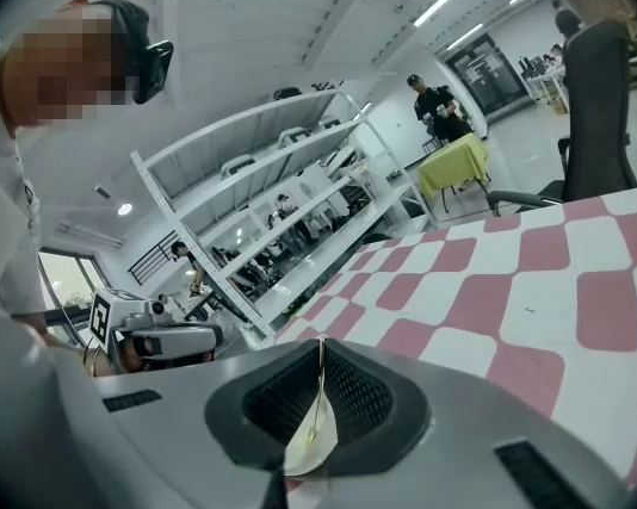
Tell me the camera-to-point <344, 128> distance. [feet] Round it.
About 5 feet
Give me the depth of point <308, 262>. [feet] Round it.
About 5 feet
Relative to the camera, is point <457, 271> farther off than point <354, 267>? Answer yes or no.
No
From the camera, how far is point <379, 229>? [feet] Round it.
About 7 feet
